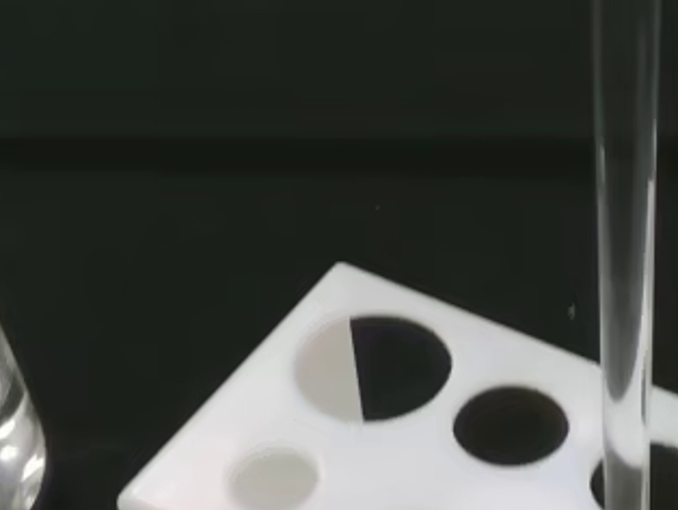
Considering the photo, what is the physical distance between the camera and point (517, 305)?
0.386 metres

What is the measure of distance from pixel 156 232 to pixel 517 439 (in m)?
0.204

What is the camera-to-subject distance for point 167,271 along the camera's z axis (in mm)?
412

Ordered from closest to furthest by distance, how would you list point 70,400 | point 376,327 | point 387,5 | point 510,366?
point 510,366, point 376,327, point 70,400, point 387,5

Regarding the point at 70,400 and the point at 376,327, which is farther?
the point at 70,400

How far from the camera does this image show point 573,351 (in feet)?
1.217

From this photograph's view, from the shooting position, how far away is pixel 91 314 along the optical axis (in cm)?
40.0

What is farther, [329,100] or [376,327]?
[329,100]

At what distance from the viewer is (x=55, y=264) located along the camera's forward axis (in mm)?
418

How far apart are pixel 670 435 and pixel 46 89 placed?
1.035 feet

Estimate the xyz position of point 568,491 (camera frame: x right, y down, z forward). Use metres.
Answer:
(0.040, 0.042, 0.227)

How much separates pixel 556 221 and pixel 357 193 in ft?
0.216

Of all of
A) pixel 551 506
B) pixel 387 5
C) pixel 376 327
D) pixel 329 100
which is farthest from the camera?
pixel 387 5

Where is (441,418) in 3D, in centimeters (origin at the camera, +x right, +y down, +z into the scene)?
(1.9, 3.0, 24.3)

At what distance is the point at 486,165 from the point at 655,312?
0.085 meters

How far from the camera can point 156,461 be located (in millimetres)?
242

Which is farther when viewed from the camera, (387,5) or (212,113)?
(387,5)

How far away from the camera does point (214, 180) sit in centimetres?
44.2

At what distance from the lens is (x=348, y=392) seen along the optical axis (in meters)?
0.272

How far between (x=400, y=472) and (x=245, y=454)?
2.9cm

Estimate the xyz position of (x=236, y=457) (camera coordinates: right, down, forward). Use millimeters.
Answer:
(-19, 37, 241)

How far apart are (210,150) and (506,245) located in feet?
0.366

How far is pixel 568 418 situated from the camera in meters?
0.240
